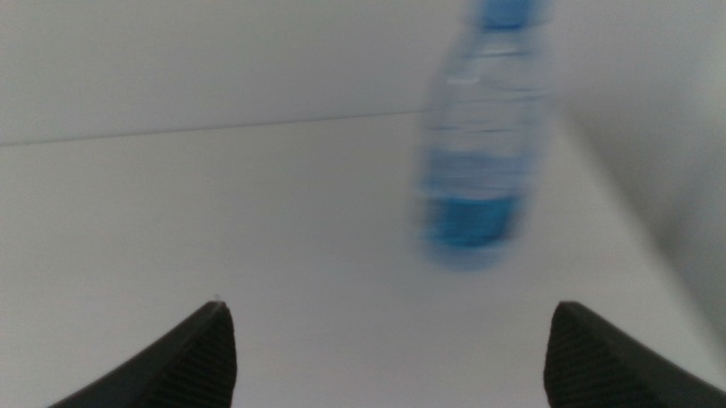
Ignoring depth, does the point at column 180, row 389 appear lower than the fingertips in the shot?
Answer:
yes
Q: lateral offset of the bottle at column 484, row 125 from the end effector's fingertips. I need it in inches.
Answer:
2.3 in to the right
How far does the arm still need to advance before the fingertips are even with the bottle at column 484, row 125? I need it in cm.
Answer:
17.0 cm
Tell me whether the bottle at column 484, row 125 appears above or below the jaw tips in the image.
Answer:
above
